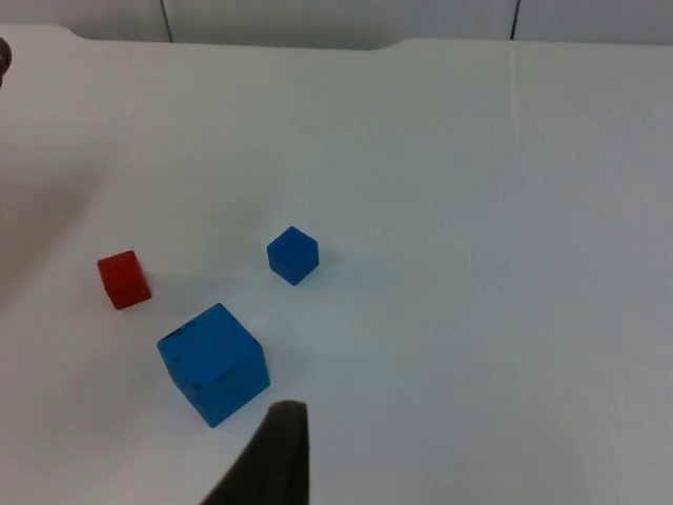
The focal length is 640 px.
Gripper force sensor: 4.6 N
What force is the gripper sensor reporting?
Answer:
The gripper force sensor is reporting 4.6 N.
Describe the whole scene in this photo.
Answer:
Three cubes, two blue and one red, sit on a plain pale surface. A dark, blurry shape pokes in from the bottom edge, and a grey strip with dark lines runs along the top. Most of the right side of the surface is empty.
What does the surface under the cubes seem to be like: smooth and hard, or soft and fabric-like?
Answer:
Smooth and hard
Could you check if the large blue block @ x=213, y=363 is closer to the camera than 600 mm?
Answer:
Yes
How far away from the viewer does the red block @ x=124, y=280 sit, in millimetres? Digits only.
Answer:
475
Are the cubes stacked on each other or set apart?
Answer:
Set apart
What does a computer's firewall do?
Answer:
It monitors network traffic and blocks connections that aren't allowed.
